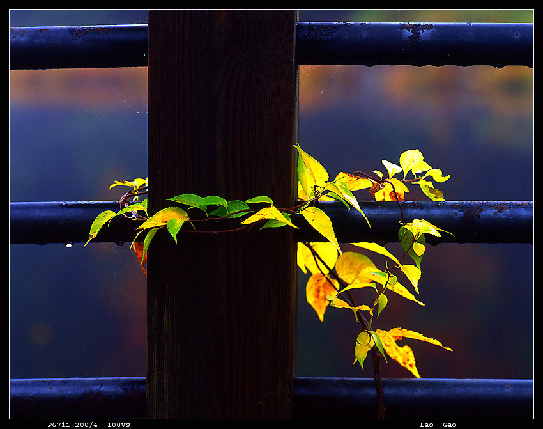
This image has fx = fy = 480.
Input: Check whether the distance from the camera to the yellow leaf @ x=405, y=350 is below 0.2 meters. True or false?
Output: False.
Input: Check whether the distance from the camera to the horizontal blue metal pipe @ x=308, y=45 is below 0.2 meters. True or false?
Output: False.
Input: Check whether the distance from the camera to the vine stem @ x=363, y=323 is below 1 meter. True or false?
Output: True.
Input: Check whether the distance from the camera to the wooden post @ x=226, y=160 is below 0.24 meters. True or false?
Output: False.
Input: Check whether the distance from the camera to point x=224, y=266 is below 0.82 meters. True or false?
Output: True.
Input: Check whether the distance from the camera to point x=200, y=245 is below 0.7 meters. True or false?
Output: True.
